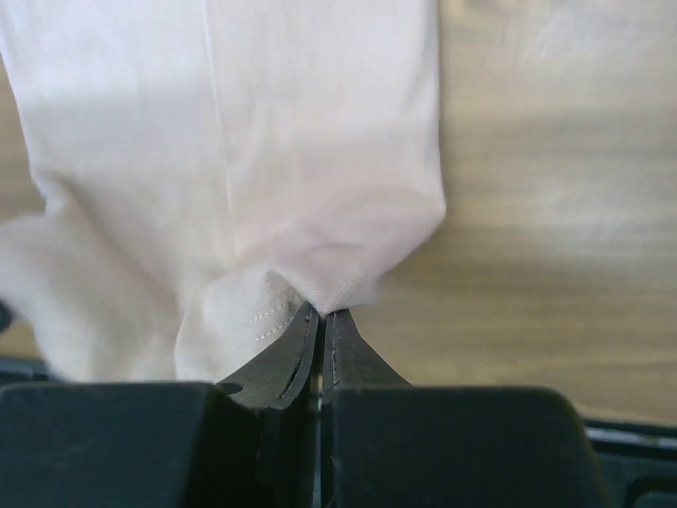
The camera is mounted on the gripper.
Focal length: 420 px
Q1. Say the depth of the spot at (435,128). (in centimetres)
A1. about 17.6cm

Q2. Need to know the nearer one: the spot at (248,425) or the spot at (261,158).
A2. the spot at (248,425)

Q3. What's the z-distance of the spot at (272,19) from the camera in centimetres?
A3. about 18.1cm

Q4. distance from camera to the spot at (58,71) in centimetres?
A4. about 21.4cm

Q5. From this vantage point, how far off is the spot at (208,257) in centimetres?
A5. about 21.9cm

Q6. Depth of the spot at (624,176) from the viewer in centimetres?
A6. about 16.7cm

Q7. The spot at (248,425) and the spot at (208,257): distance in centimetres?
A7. about 18.5cm

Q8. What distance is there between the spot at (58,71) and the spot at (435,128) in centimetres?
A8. about 19.4cm

